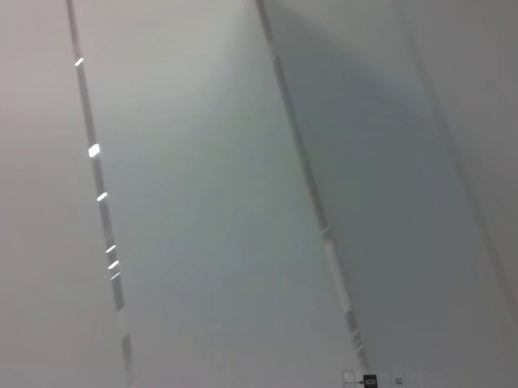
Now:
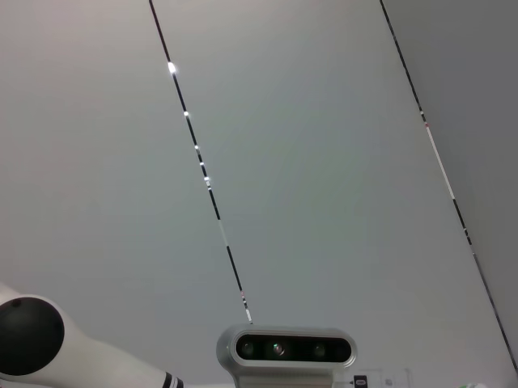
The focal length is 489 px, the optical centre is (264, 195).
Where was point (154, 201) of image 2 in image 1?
[49, 280]
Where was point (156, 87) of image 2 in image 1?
[75, 167]
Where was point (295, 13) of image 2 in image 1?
[220, 124]
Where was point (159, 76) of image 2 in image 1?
[80, 157]
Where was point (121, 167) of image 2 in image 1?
[21, 240]
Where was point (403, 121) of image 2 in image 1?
[304, 234]
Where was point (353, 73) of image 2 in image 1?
[265, 184]
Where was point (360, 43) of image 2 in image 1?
[274, 160]
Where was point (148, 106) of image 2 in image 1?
[63, 183]
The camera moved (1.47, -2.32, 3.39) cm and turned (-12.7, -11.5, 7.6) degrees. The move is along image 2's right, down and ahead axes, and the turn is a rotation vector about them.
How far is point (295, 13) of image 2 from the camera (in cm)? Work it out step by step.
Same point in image 1: (220, 124)
Lens distortion: small
Without the rotation = (220, 124) rotated by (12.7, 11.5, -7.6) degrees = (302, 8)
Disparity in x = 302 - 295 = 7 px, too small to triangulate
Depth by eye ≈ 86.6 cm
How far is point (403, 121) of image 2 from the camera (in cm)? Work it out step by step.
Same point in image 1: (304, 234)
Lens distortion: small
Without the rotation = (304, 234) rotated by (12.7, 11.5, -7.6) degrees = (404, 112)
Disparity in y = 112 - 121 = -9 px, too small to triangulate
Depth by eye ≈ 86.3 cm
